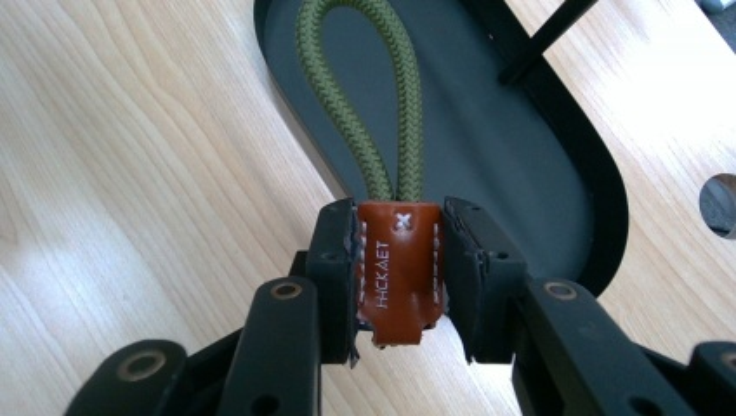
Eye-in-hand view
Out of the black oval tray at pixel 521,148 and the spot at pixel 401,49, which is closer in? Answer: spot at pixel 401,49
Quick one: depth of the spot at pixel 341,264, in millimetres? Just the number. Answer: 75
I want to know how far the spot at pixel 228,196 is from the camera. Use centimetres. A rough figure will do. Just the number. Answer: 24
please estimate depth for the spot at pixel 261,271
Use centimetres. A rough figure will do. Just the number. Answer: 24
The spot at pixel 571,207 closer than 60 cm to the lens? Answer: Yes.
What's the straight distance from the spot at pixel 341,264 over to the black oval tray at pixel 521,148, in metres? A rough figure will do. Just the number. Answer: 0.23
